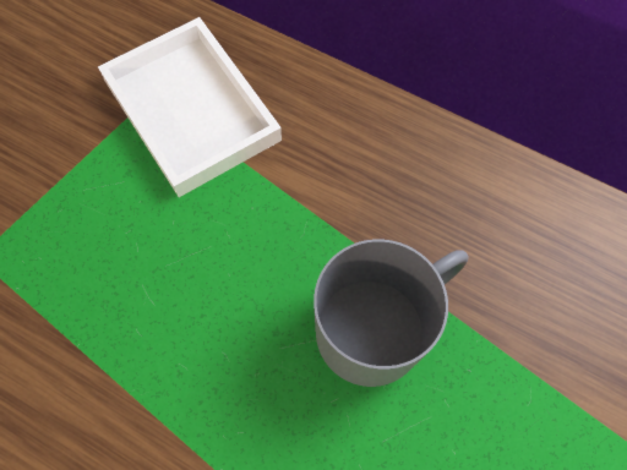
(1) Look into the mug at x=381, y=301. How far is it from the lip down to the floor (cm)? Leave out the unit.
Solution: 8.0
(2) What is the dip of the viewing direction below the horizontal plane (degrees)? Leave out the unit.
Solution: 67
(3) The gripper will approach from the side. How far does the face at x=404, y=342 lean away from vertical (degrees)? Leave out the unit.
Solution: 90
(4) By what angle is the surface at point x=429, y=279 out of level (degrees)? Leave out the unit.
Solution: 88
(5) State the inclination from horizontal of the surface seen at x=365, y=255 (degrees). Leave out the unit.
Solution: 88
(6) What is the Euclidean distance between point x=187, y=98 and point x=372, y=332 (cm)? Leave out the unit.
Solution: 26.7
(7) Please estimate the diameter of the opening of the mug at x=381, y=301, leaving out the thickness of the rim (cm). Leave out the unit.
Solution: 8.5
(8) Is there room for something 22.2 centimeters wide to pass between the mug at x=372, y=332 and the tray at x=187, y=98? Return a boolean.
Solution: False
